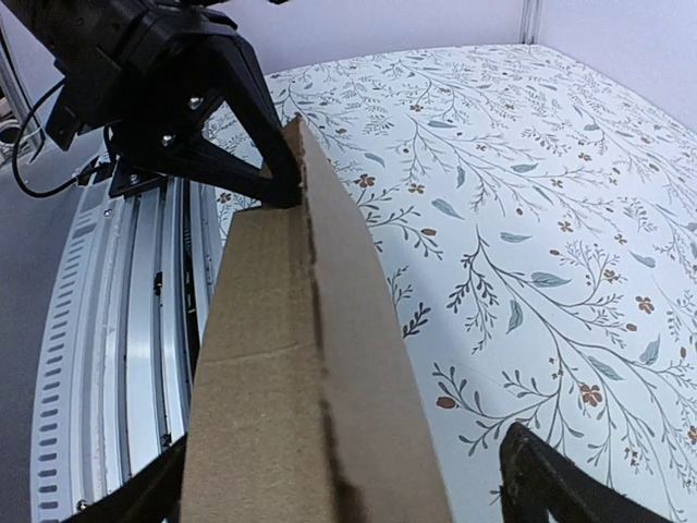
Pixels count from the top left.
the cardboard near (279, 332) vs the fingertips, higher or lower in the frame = Higher
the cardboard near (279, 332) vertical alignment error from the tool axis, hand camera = Up by 2.9 cm
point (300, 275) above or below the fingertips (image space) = Above
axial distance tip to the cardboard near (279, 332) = 1.6 cm
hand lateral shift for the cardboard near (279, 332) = Left by 2.0 cm
